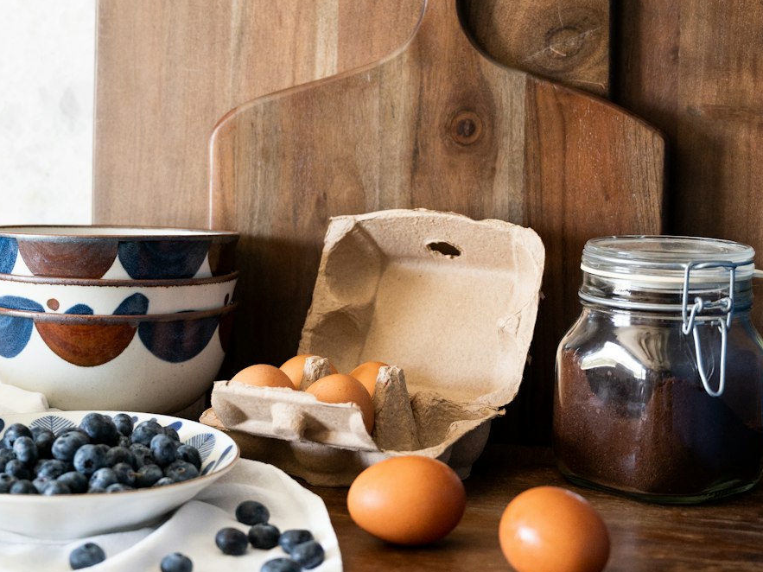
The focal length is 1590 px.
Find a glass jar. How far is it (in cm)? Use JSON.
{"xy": [664, 371], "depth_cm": 80.3}
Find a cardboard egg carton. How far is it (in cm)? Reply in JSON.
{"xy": [406, 325], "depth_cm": 93.8}
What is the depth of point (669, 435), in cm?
79.6
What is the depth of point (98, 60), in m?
1.043
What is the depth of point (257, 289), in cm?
97.7
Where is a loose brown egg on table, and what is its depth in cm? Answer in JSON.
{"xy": [408, 499], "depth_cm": 72.3}
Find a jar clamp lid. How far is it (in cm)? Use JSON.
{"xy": [672, 277], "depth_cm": 81.4}
